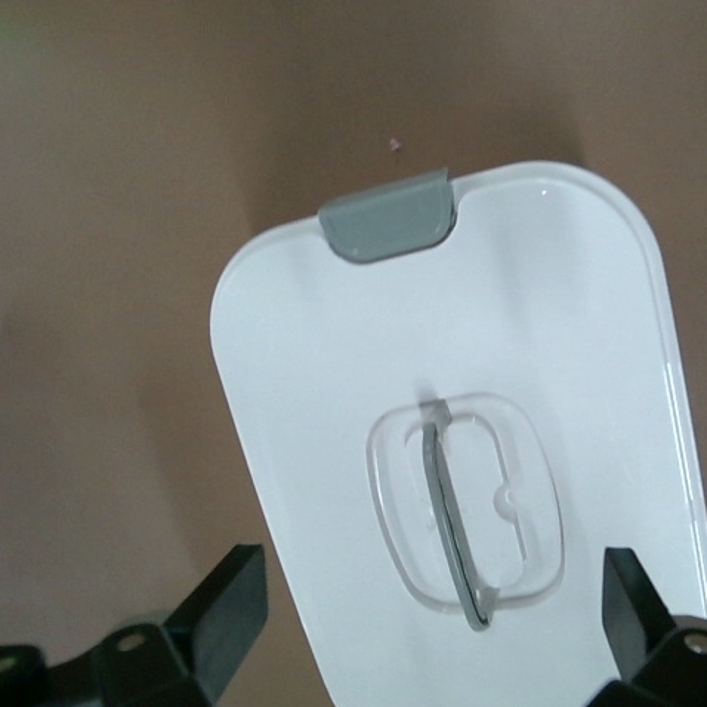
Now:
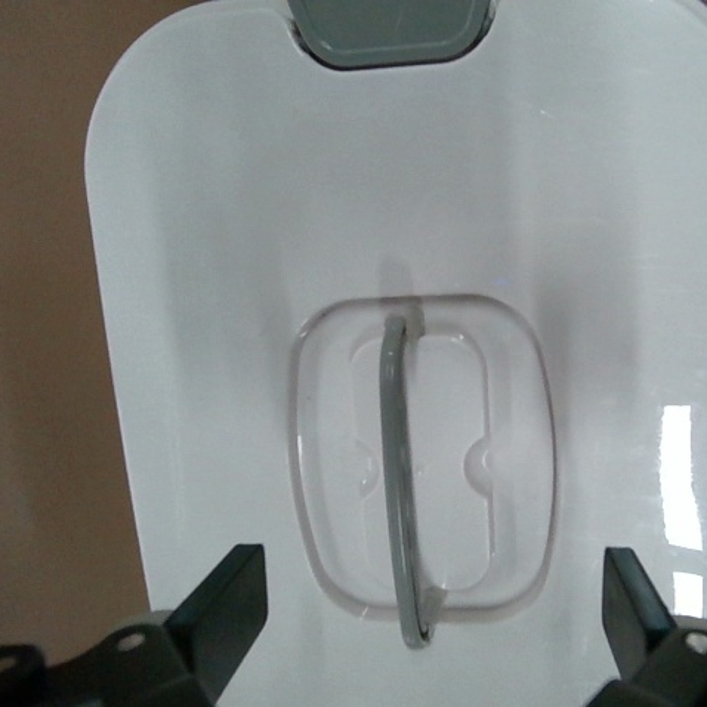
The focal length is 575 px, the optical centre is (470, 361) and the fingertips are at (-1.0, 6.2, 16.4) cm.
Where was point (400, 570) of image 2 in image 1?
[461, 579]
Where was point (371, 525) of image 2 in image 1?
[438, 551]
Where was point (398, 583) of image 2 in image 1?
[462, 588]
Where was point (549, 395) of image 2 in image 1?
[543, 450]
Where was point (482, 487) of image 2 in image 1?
[509, 516]
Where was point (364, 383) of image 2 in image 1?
[417, 459]
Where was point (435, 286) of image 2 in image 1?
[452, 391]
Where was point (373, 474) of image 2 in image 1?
[434, 518]
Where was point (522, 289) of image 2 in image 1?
[510, 384]
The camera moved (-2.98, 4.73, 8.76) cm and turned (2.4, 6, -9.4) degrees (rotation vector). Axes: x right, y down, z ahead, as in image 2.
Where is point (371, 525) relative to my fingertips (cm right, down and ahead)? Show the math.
In image 1: (438, 551)
Lens distortion: small
Without the rotation = (438, 551) rotated by (-2.4, -6, 9.4) degrees = (343, 568)
Shift in y = 568 - 525 = 43 px
Pixels from centre = 568 - 361 = 207 px
Depth = (focal length · move down - pixels from centre · move ahead) / shift = (575 · 4.73 - 207 · 8.76) / 43 = (2719.75 - 1813.32) / 43 = 906.43 / 43 = 21.1 cm
Right of the camera = (x - centre x) · depth / focal length = (371 - 470) · 21.1 / 575 = -3.6 cm
Down from the camera = (y - centre y) · depth / focal length = (525 - 361) · 21.1 / 575 = 6.0 cm
Offset = (right, down, depth) - fingertips = (-3.6, 6.0, 21.1) - (-1.0, 6.2, 16.4) = (-2.6, -0.2, 4.7) cm
Would the fingertips close on that exact spot? no
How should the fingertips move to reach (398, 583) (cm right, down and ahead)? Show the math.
In image 1: (462, 588)
Lens distortion: small
Without the rotation = (462, 588) rotated by (-2.4, -6, 9.4) degrees = (361, 609)
Shift in x = 361 - 398 = -37 px
Pixels from centre = 361 - 470 = -109 px
Depth = (focal length · move right - pixels from centre · move ahead) / shift = (575 · (-2.98) - (-109) · 8.76) / (-37) = (-1713.5 - (-954.84)) / (-37) = -758.66 / (-37) = 20.5 cm
Right of the camera = (x - centre x) · depth / focal length = (398 - 470) · 20.5 / 575 = -2.6 cm
Down from the camera = (y - centre y) · depth / focal length = (583 - 361) · 20.5 / 575 = 7.9 cm
Offset = (right, down, depth) - fingertips = (-2.6, 7.9, 20.5) - (-1.0, 6.2, 16.4) = (-1.6, 1.7, 4.1) cm
Would the fingertips close on that exact spot? no
